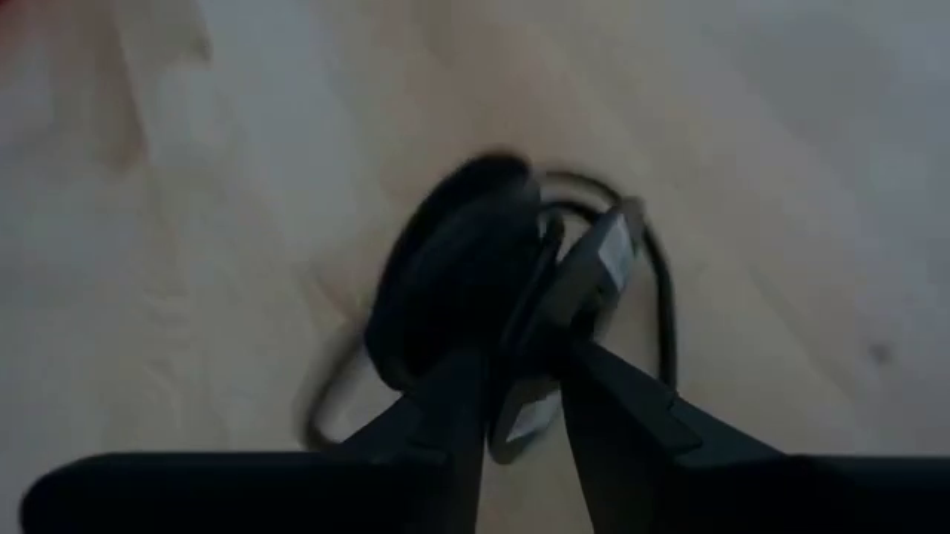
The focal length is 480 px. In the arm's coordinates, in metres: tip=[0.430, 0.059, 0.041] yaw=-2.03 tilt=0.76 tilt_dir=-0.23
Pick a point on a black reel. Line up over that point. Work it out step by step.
Black reel: at (483, 284)
Where the gripper would land: (525, 352)
Error right in the picture ~ -0.007 m
Error up in the picture ~ 0.012 m
Picture right, in the arm's axes = (cos(yaw), sin(yaw)) = (cos(-2.03), sin(-2.03)) = (-0.443, -0.896)
Picture up, in the arm's axes = (-sin(yaw), cos(yaw)) = (0.896, -0.443)
Move = error right * picture right + error up * picture up = -0.007 * (-0.443, -0.896) + 0.012 * (0.896, -0.443) = (0.014, 0.001) m
Target = tip + move = (0.430, 0.059) + (0.014, 0.001) = (0.444, 0.060) m
Length of the move = sqrt(0.014**2 + 0.001**2) = 0.014 m
Lined up already (within 0.02 m)? 0.014 < 0.02, so yes
